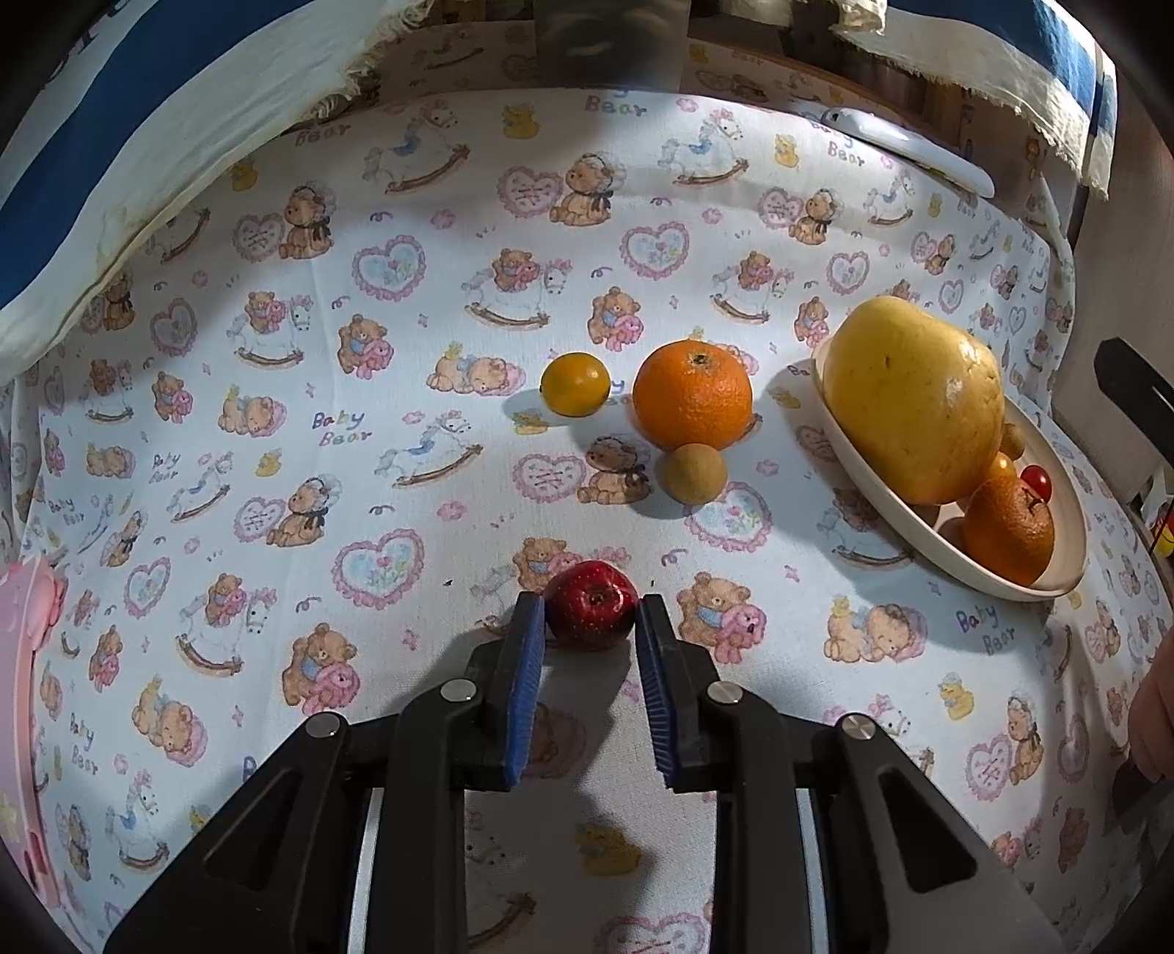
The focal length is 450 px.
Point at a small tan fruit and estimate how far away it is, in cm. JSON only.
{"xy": [692, 474], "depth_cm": 15.9}
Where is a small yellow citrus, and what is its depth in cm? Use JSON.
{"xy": [574, 384], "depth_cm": 18.8}
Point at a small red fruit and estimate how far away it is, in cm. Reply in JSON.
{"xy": [591, 604], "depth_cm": 12.3}
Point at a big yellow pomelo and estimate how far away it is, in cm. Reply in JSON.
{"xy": [914, 397], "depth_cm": 12.8}
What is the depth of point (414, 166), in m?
0.147
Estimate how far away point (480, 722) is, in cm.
7.4
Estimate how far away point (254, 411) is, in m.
0.197
